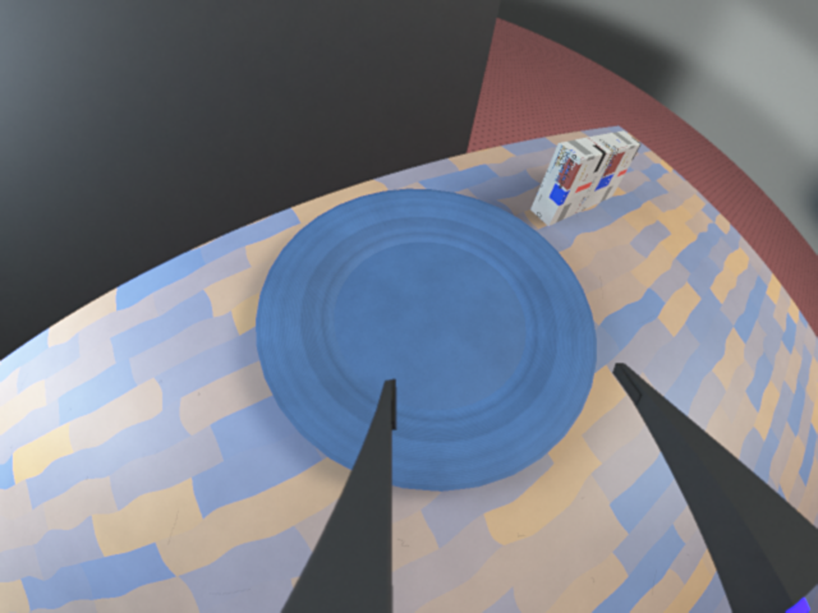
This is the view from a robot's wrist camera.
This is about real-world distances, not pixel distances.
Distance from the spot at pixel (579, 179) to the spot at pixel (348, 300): 22 cm
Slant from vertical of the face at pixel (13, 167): 0°
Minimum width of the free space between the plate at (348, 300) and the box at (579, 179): 4 cm
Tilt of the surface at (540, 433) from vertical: 74°
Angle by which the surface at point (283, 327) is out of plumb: 74°
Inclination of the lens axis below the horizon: 57°
